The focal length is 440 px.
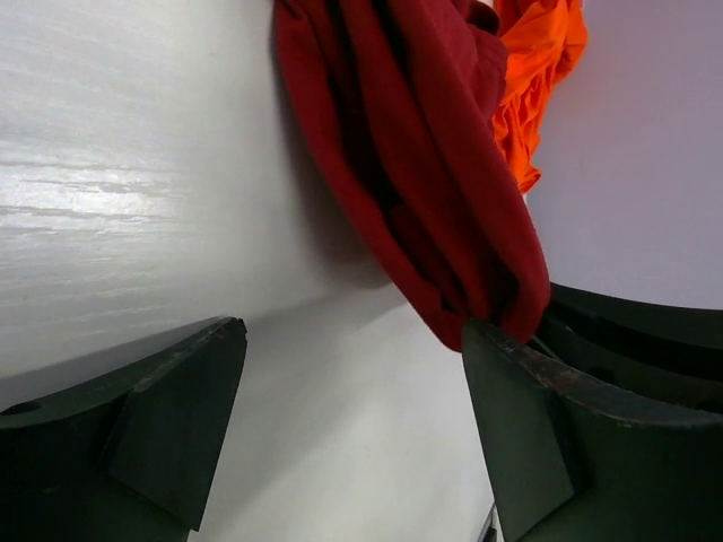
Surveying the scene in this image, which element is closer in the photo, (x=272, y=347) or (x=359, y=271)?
(x=272, y=347)

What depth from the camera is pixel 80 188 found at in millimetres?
102

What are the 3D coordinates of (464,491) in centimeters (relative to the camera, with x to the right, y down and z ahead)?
(10.4, 22.3, 45.6)

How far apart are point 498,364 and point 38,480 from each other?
0.311ft

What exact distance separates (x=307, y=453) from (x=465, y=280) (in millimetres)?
108

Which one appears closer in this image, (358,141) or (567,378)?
(567,378)

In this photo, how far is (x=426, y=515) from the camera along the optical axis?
35.2 cm

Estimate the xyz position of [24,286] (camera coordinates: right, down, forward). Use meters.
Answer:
(-0.073, 0.002, 0.093)

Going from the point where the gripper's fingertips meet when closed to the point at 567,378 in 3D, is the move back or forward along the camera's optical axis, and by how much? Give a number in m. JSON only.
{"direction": "back", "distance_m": 0.059}

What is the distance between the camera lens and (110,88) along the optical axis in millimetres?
106

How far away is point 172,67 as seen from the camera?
0.121 meters

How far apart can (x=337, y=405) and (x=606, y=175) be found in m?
0.620

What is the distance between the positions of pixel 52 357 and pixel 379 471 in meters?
0.207

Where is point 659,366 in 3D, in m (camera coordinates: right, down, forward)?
(0.096, 0.029, 0.142)

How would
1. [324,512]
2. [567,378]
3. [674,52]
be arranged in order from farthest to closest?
1. [674,52]
2. [324,512]
3. [567,378]

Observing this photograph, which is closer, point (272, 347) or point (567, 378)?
point (567, 378)

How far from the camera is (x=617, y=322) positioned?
157 millimetres

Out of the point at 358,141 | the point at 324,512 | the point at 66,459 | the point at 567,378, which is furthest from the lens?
the point at 324,512

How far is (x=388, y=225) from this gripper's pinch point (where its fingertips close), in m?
0.039

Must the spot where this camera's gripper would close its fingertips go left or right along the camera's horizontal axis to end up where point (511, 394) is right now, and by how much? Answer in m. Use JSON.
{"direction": "right", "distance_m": 0.040}

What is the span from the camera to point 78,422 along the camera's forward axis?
7.1cm

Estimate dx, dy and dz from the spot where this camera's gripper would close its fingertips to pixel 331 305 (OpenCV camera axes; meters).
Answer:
(-0.009, -0.003, 0.053)

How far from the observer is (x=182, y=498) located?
11.1 centimetres

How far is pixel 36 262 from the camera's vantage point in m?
0.095

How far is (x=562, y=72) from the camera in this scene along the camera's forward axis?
605 mm

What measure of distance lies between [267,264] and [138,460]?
83 mm

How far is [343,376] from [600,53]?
67.6 cm
